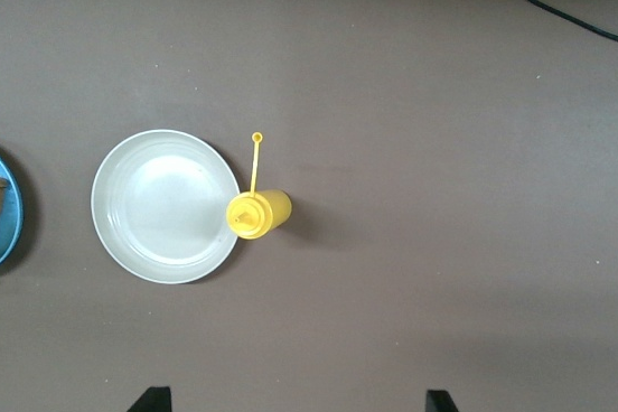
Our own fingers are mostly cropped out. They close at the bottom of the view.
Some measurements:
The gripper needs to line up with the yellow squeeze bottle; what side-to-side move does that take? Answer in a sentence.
Lining my fingers up with the yellow squeeze bottle takes a sideways move of 6.1 cm left.
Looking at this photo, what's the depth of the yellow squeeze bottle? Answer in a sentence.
The z-distance from the camera to the yellow squeeze bottle is 42.4 cm.
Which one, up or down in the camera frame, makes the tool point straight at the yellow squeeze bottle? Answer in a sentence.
In this camera frame, the fingers aim at the yellow squeeze bottle once they move up.
